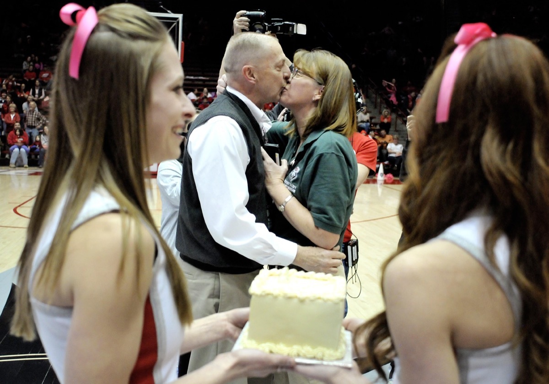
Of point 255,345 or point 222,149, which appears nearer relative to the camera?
point 255,345

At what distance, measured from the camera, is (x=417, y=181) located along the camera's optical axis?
41.3 inches

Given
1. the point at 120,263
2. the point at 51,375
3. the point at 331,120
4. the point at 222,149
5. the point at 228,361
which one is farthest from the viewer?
the point at 51,375

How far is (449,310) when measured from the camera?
900mm

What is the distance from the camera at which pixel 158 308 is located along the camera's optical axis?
1.01 m

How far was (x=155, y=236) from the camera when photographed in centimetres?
102

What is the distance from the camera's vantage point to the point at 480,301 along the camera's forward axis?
90cm

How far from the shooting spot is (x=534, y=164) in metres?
0.93

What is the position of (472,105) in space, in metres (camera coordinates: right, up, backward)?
(0.38, 0.16, -0.94)

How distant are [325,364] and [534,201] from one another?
0.65m

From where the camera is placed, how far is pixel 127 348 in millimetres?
939

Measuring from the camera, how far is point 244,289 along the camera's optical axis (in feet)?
7.09

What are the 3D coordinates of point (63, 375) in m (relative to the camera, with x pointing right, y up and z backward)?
(-0.41, -0.35, -0.95)

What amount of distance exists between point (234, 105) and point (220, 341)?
40.0 inches

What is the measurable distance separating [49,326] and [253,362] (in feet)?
1.65

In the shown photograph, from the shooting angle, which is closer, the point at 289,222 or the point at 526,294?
the point at 526,294

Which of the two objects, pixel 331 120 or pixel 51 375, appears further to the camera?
pixel 51 375

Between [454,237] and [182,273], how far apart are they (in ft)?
1.87

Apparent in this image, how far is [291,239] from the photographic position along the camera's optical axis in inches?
91.9

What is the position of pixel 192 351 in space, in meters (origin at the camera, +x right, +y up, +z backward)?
(-0.36, -0.69, -2.15)

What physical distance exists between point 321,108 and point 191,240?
2.87ft

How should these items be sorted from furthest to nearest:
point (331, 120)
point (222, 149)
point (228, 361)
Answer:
point (331, 120) → point (222, 149) → point (228, 361)

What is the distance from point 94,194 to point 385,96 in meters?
17.0
